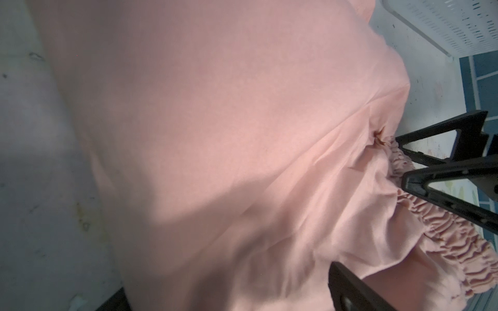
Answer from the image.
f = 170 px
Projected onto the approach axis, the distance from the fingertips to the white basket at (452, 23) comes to 25.8cm.
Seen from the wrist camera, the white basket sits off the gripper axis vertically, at 15.1cm up.
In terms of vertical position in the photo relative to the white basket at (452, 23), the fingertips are further down.
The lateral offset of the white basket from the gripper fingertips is 31.4cm to the right.
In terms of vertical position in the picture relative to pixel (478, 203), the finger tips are further down.
